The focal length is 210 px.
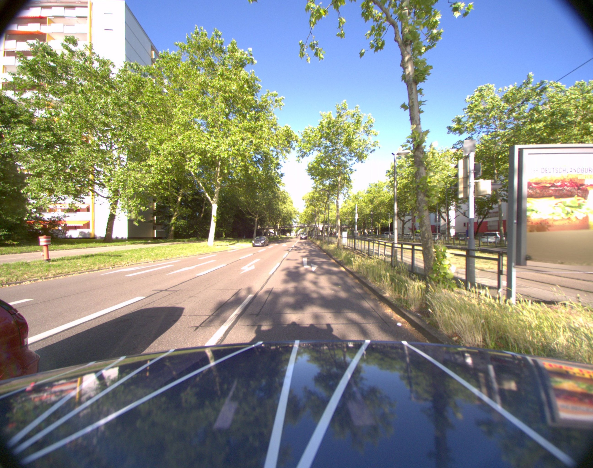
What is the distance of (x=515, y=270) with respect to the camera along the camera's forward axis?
323cm

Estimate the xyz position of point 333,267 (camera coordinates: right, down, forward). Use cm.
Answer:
(178, 151, 1024)

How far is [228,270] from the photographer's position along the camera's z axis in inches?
410

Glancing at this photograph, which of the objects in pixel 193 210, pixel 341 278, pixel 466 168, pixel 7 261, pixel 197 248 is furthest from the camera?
pixel 193 210

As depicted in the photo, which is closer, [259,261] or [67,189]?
[259,261]

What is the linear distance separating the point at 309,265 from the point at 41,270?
11733mm

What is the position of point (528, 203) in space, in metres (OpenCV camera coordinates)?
(3.42, -0.48, 3.09)

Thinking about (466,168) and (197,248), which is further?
(197,248)

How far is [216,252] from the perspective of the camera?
19.6 meters

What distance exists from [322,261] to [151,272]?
8829 millimetres

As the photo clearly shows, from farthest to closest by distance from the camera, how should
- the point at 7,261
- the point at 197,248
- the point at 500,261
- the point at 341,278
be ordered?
the point at 197,248 > the point at 7,261 > the point at 341,278 > the point at 500,261

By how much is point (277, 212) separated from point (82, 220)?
34.8 meters

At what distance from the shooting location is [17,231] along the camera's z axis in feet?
46.9

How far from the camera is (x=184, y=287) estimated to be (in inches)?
282

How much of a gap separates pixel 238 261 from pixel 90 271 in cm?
707

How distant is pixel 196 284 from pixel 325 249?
12.2 meters

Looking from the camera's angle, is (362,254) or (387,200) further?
(387,200)

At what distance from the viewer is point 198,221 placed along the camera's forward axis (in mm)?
37973

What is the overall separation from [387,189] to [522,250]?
164 ft

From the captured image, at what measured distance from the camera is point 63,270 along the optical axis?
9.30 meters

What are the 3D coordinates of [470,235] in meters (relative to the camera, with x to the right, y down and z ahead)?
(4.63, -0.02, 5.58)

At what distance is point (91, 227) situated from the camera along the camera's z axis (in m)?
35.7

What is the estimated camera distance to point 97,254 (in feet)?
43.8
